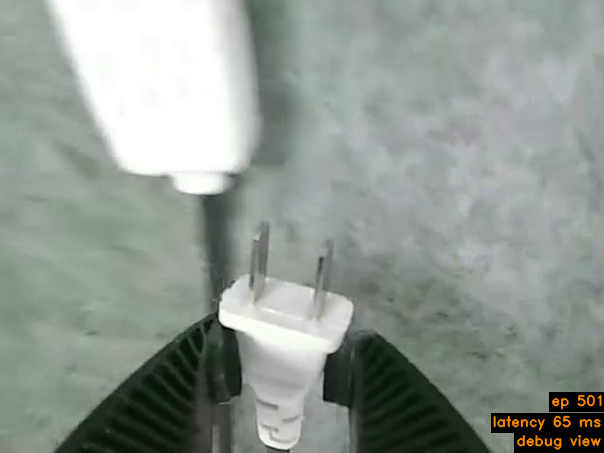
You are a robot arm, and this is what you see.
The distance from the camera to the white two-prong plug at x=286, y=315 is 11.9 cm.
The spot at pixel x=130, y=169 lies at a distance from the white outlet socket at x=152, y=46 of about 2.9 cm.
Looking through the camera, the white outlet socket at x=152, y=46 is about 11.3 cm away.
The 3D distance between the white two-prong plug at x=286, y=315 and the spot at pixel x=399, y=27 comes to 6.3 cm.
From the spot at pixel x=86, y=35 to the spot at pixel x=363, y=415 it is 8.7 cm.
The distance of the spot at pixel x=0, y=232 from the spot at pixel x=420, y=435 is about 12.5 cm.
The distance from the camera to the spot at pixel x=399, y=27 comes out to 11.8 cm.
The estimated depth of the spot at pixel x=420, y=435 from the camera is 9.2 cm.
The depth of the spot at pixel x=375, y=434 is 9.4 cm.
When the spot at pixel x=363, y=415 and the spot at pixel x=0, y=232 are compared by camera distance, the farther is the spot at pixel x=0, y=232.
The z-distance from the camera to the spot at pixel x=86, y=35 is 11.3 cm.
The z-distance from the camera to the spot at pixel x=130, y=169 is 13.0 cm.
